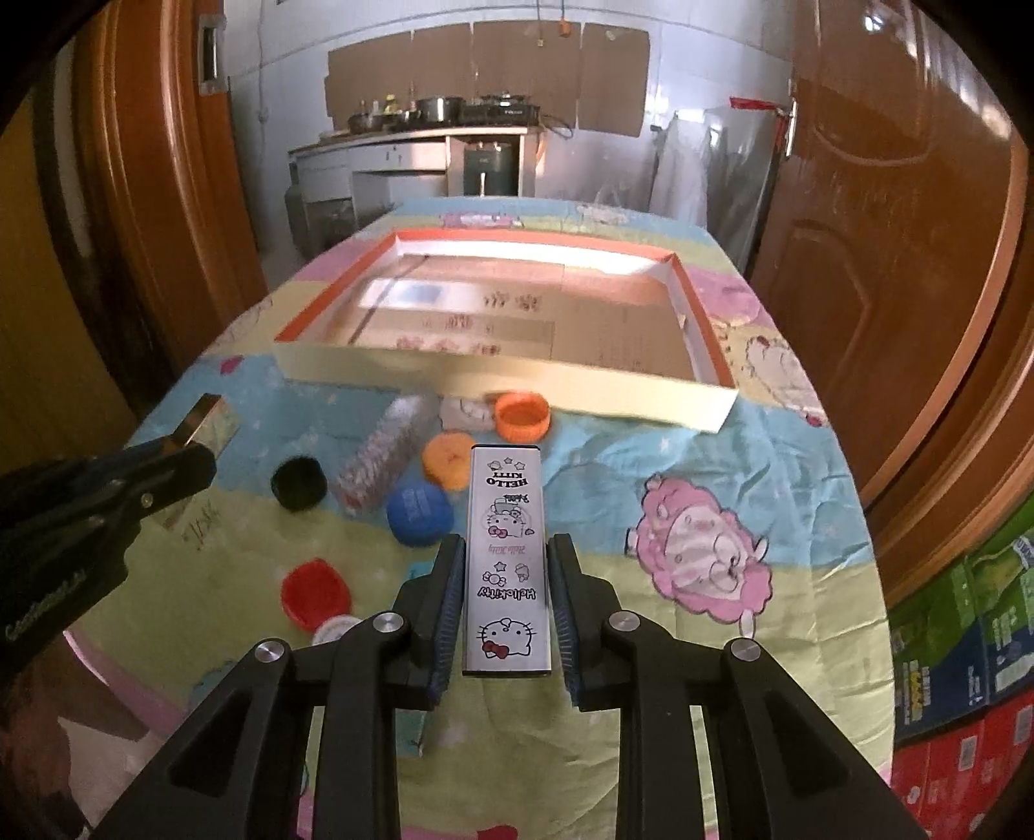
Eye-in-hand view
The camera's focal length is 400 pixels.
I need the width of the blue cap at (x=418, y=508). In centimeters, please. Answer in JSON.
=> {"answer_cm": 2.9}
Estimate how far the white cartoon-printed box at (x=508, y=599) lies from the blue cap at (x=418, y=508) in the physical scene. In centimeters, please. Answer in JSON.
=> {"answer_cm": 7.5}
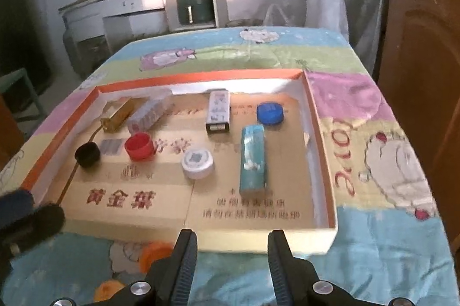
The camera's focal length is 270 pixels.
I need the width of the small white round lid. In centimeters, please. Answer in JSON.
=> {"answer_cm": 2.9}
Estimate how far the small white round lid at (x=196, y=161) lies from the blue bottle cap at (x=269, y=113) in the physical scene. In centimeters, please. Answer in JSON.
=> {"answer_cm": 10.0}
